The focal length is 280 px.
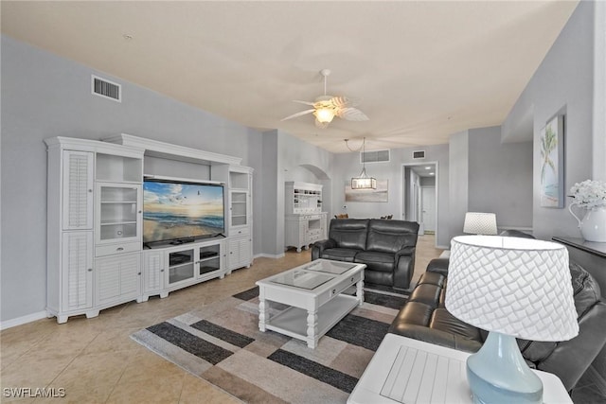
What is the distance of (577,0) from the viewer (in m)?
2.15

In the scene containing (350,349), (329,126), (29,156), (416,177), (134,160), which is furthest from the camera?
(416,177)

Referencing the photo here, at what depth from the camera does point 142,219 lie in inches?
139

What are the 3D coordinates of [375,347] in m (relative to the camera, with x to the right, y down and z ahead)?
(0.63, 1.26, 2.40)

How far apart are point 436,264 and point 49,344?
3.95 meters

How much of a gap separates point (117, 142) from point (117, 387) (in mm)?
2684

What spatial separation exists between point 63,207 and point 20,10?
1.77m

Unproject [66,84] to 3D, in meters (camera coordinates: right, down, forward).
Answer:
(-2.71, -1.34, 3.19)

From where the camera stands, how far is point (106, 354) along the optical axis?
2309 millimetres

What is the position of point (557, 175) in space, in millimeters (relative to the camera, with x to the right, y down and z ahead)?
(2299, -240, 2516)

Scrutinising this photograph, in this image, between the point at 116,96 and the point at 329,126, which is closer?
the point at 116,96

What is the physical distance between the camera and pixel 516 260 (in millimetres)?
777

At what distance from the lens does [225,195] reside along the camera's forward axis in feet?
15.9

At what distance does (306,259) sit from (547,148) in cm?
434

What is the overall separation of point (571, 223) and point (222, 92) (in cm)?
418

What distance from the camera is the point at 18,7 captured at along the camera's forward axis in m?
2.33

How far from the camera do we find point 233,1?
86.7 inches

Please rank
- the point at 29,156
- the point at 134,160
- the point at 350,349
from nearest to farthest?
1. the point at 350,349
2. the point at 29,156
3. the point at 134,160

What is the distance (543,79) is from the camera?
3035 mm

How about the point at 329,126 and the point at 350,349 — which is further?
the point at 329,126

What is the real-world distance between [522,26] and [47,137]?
16.0 ft

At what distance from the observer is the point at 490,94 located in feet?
13.4
